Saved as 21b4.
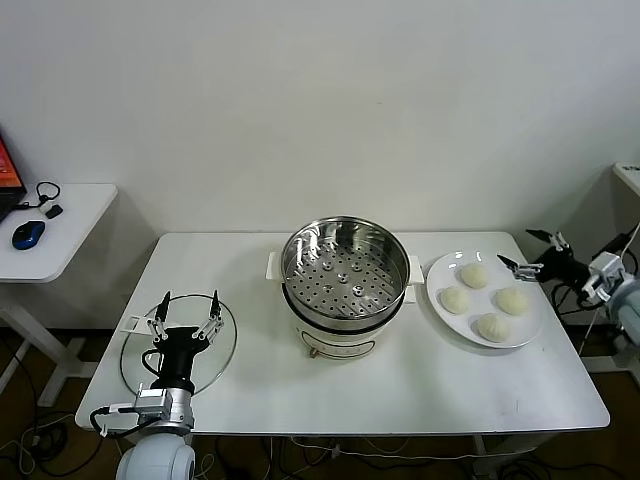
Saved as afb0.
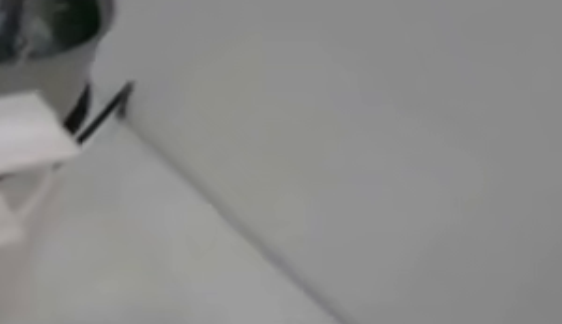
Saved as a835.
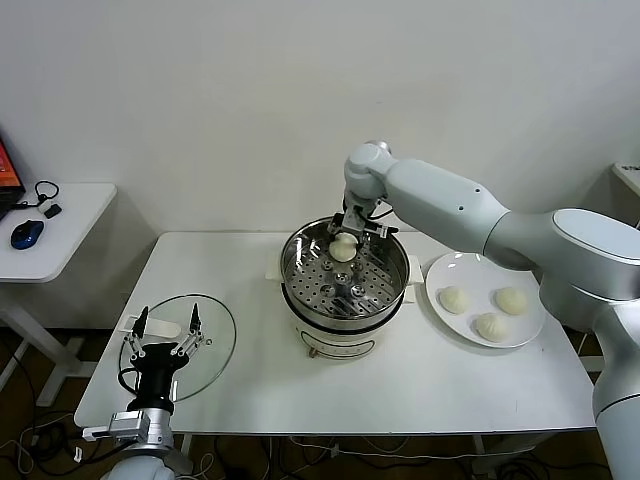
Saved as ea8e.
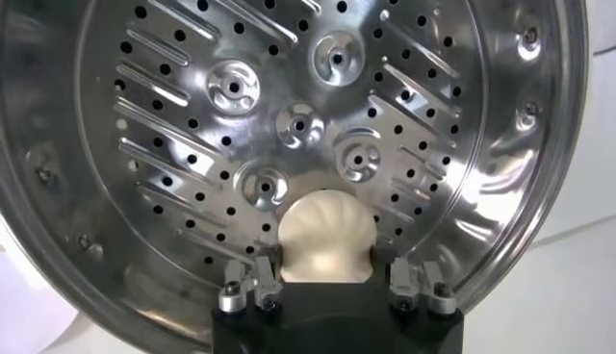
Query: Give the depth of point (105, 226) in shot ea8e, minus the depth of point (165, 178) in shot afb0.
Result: -16.6 inches.
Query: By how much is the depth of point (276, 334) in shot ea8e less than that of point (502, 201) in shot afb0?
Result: 13.5 inches.
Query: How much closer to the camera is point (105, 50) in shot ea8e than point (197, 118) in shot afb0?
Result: 19.1 inches.
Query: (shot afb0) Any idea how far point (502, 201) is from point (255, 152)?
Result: ~10.1 inches.
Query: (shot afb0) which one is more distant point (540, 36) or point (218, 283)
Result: Point (218, 283).
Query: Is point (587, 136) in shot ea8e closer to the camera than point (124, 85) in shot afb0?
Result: Yep.
